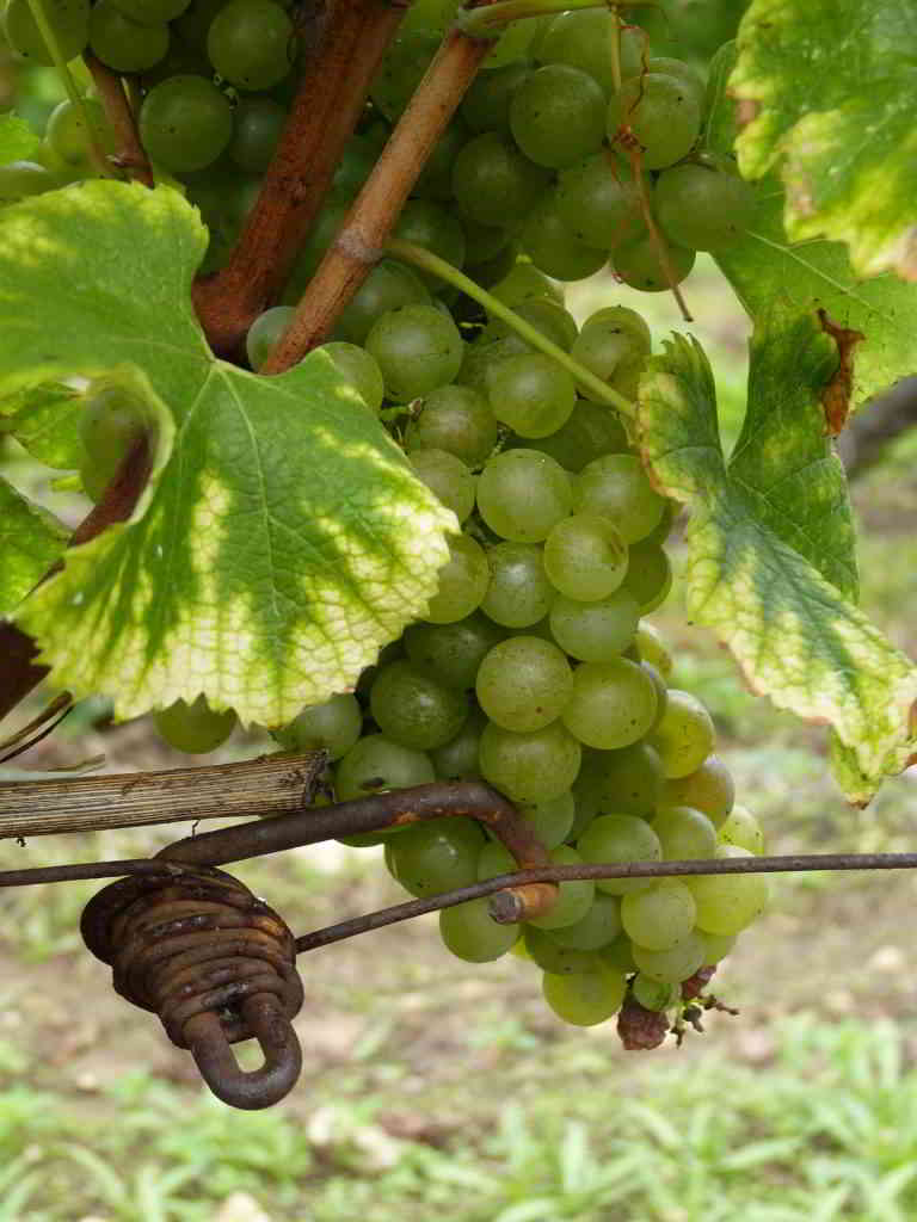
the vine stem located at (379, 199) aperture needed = 0.6 centimeters.
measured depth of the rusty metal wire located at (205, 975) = 32.0 centimeters.
